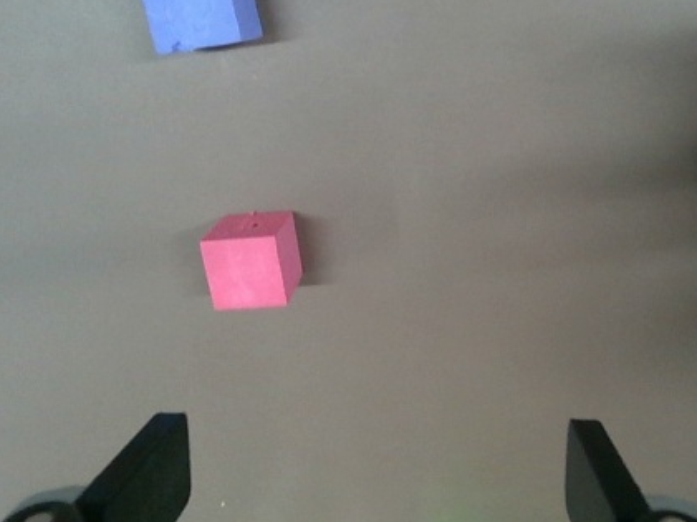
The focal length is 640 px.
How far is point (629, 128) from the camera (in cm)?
51.1
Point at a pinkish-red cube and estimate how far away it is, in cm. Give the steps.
Location: (250, 261)
Endpoints: (248, 212), (255, 308)
Apparent size = √((255 - 248)² + (308 - 212)²) = 96 px
Physical size ≈ 8.1 cm
Distance = focal length · physical size / apparent size = 640 · 8.1 / 96 = 54.0 cm
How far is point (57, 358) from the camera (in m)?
0.600
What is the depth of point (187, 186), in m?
0.541
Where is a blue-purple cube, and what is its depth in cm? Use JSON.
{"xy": [197, 0], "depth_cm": 43.5}
